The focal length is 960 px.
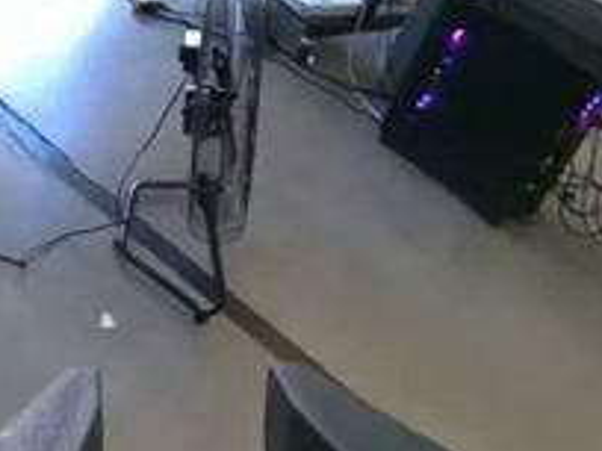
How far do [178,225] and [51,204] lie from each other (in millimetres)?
292

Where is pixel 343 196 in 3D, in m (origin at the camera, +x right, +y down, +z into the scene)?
(0.097, -0.078, 2.608)

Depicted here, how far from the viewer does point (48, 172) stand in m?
2.152

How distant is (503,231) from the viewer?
278.3 centimetres

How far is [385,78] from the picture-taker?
3197 mm

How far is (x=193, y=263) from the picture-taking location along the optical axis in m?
2.043

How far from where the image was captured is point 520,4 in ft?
8.804

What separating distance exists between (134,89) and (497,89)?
3.212 ft

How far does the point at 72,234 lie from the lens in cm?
200.5

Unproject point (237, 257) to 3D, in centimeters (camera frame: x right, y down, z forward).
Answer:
(-15.4, 7.4, 218.8)

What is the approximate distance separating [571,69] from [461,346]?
32.26 inches

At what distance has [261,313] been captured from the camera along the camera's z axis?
2054mm

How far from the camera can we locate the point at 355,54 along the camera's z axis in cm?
329.4

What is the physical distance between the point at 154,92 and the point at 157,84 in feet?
0.213

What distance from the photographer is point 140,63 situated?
2764 mm

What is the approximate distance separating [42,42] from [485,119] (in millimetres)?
1248

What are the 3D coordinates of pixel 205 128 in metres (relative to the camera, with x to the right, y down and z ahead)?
(-0.199, -0.195, 1.915)
